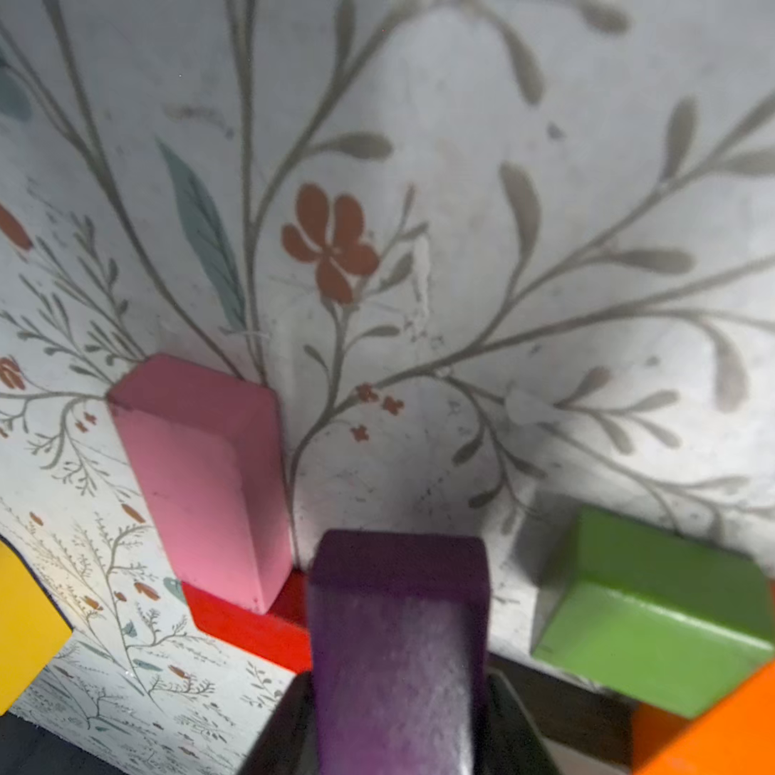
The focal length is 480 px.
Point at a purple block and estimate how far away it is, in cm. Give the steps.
Position in the image: (397, 595)
Edges: (314, 683), (483, 694)
Apparent size = √((483 - 314)² + (694 - 683)²) = 169 px
True size ≈ 2.8 cm
Depth = focal length × true size / apparent size = 480 × 2.8 / 169 = 8.0 cm
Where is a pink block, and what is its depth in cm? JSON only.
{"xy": [197, 425], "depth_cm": 8.7}
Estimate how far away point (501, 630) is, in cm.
12.1
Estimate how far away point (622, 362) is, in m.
0.069
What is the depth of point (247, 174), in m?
0.071
